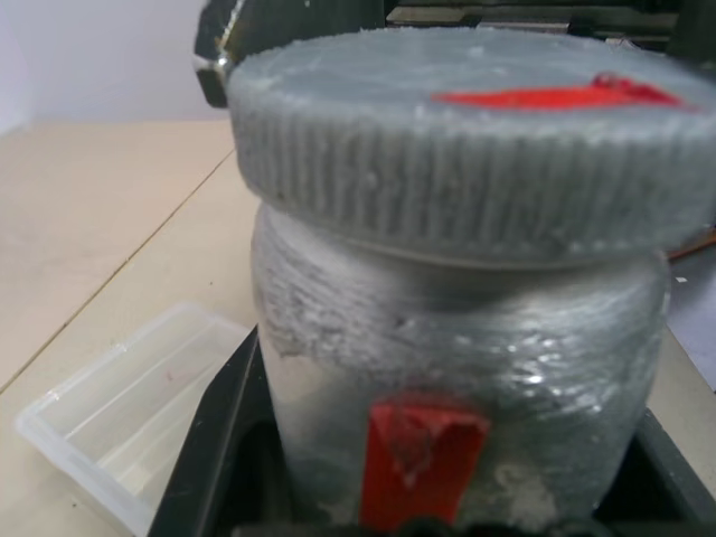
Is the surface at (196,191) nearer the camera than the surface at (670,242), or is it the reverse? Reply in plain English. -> The surface at (196,191) and the surface at (670,242) differ in depth, and the closer of them is the surface at (670,242).
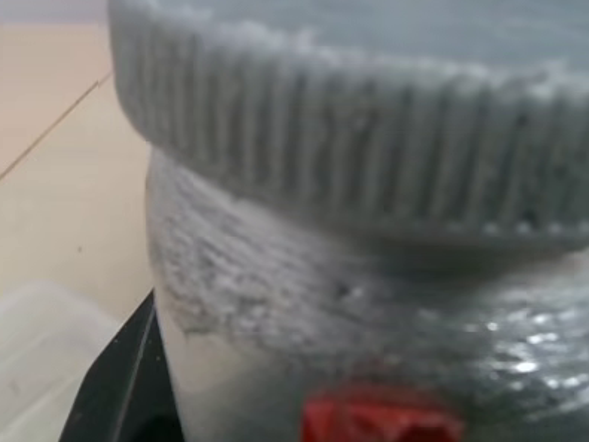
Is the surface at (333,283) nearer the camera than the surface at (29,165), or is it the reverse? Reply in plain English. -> The surface at (333,283) and the surface at (29,165) differ in depth, and the closer of them is the surface at (333,283).
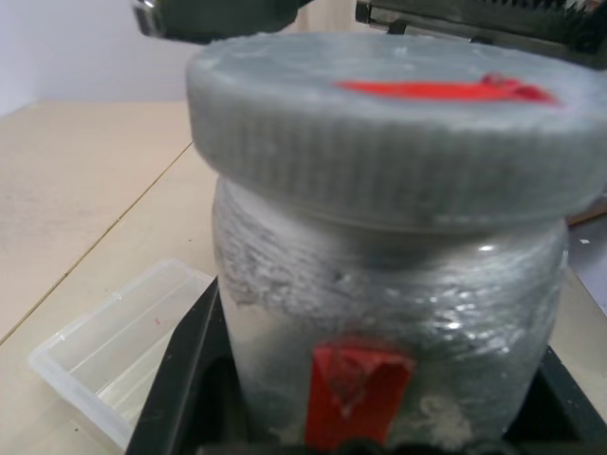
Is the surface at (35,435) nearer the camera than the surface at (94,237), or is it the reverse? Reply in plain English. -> The surface at (35,435) and the surface at (94,237) differ in depth, and the closer of them is the surface at (35,435).
